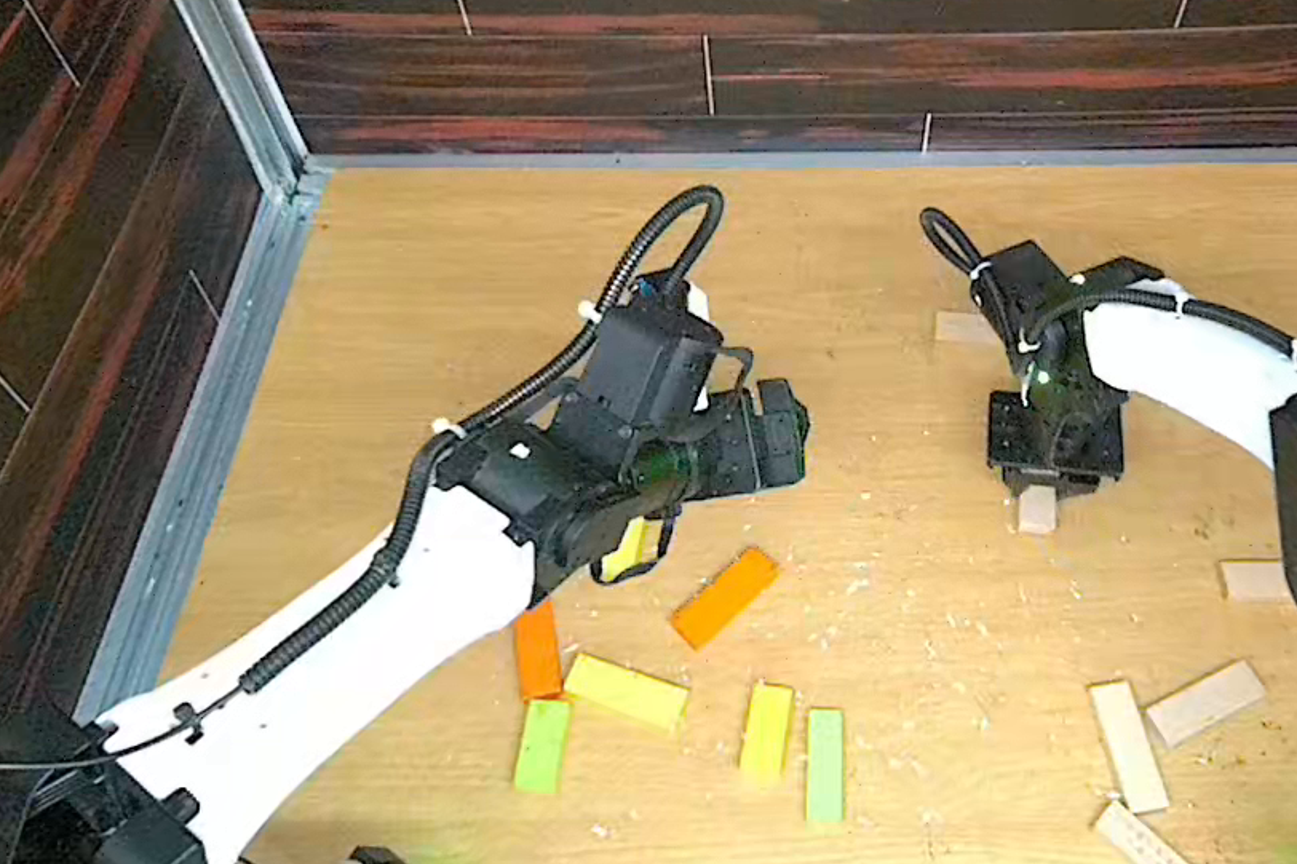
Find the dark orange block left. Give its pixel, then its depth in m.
(539, 644), 0.892 m
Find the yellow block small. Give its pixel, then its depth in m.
(767, 725), 0.848 m
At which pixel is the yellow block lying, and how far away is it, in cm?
(615, 687), 87.4 cm
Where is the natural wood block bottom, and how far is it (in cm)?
(1122, 824), 80.5 cm
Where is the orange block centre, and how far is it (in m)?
(722, 591), 0.926 m
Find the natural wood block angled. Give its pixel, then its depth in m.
(1195, 701), 0.863 m
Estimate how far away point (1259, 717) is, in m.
0.858
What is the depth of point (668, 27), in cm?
110.5
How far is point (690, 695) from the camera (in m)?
0.865
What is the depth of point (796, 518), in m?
0.974
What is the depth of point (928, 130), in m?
1.226
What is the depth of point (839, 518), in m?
0.975
